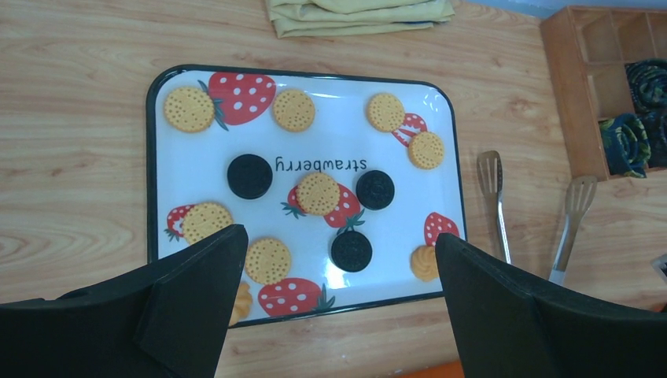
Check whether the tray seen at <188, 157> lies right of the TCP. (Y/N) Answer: N
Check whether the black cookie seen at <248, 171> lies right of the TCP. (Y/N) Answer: N
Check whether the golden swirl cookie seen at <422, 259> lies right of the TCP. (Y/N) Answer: Y
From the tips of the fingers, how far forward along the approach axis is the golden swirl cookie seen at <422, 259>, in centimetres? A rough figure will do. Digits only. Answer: 12
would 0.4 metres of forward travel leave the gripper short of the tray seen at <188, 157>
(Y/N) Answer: N
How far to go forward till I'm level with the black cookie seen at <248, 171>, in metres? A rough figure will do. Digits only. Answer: 0.16
